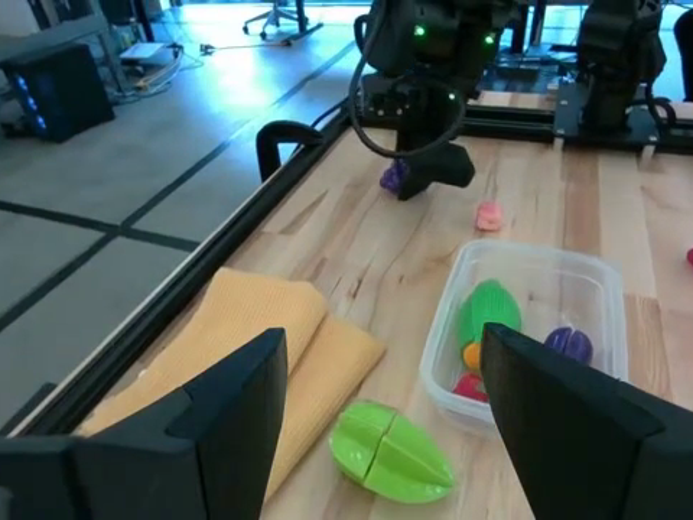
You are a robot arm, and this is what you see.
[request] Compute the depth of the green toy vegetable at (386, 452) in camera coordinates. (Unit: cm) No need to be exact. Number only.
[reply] 28
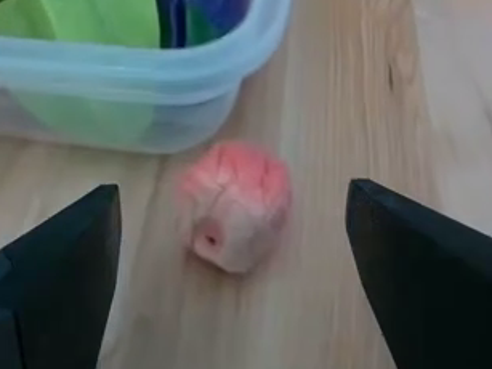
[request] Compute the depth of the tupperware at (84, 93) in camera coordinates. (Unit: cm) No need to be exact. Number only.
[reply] 11
